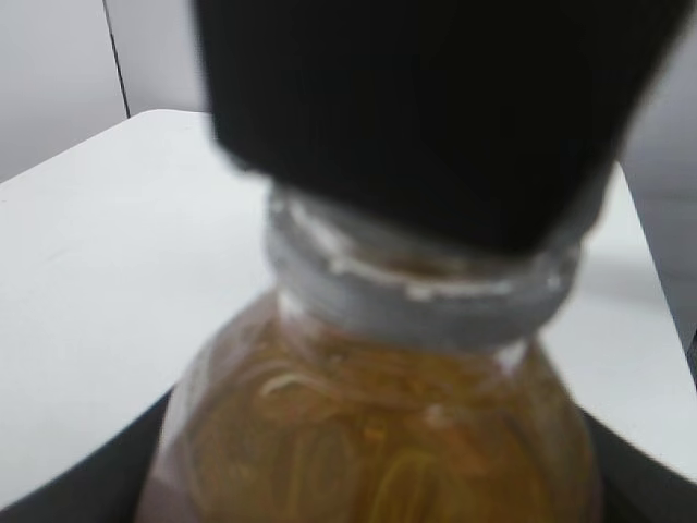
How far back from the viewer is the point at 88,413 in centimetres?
26.1

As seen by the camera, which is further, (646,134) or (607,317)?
(646,134)

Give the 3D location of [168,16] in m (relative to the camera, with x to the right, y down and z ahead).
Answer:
(-0.224, -0.282, 0.673)

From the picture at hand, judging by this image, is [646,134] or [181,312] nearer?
[181,312]

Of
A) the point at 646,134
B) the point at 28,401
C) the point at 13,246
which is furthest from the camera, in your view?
the point at 646,134

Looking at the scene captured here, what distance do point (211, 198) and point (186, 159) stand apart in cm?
10.1

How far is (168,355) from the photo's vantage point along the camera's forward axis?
296 mm

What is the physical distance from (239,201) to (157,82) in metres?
0.356

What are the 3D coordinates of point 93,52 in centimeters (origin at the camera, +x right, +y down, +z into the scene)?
(-32.3, -24.2, 68.4)

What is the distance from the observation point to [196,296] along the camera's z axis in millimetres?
344

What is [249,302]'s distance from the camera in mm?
333

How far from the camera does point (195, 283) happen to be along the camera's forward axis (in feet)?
1.171

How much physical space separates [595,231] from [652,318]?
0.088 metres

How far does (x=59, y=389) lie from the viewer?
0.898 feet

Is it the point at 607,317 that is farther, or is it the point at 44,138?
the point at 44,138

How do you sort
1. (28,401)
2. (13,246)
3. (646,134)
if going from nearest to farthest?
(28,401) → (13,246) → (646,134)

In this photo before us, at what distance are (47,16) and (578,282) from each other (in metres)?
0.634

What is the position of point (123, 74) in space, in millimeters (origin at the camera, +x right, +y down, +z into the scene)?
(-305, -230, 733)

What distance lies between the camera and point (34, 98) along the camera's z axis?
634mm

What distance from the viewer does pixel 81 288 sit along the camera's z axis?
0.352 metres

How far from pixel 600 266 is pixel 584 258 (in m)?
0.012

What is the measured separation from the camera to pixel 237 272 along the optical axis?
1.210 ft

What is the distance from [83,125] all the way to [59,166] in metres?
0.198
